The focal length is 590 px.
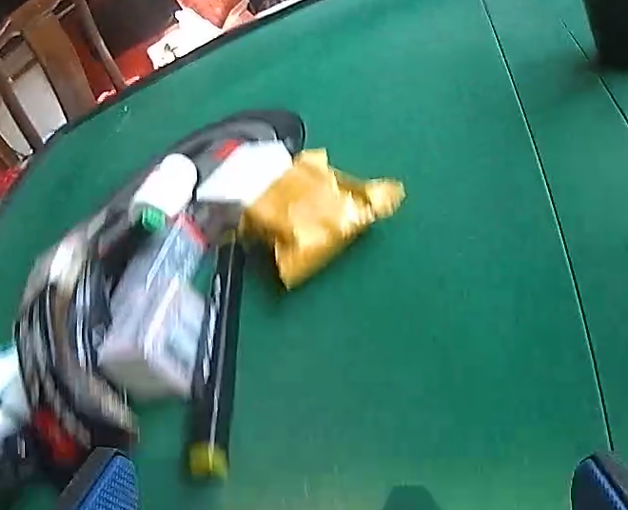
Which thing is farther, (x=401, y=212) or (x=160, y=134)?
(x=160, y=134)

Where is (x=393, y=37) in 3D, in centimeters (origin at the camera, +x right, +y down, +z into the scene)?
(6.7, -19.0, 48.2)

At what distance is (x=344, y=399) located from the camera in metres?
0.221

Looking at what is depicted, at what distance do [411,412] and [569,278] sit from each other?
0.259ft

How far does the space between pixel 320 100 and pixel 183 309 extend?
240mm

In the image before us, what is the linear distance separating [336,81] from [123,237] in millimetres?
234

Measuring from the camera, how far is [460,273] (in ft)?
0.786

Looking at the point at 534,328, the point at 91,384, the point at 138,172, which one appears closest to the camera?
the point at 534,328

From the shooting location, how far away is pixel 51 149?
2.899 feet

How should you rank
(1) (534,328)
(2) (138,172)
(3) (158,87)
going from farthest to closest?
1. (3) (158,87)
2. (2) (138,172)
3. (1) (534,328)

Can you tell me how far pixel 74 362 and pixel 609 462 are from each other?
21.4cm

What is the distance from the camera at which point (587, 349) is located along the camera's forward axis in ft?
0.598

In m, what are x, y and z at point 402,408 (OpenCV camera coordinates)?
(0.032, 0.055, 0.204)

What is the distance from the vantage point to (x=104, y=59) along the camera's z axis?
55.36 inches

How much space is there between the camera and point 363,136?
370 mm

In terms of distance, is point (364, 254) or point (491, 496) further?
point (364, 254)

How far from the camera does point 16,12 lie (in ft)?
3.592

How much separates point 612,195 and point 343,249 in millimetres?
131

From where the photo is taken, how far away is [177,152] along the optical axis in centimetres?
52.1

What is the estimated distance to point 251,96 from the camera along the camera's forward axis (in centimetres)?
53.7

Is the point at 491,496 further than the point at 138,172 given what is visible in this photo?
No

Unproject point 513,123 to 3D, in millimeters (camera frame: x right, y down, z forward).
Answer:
(108, -73, 301)

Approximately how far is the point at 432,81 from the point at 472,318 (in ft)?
0.720
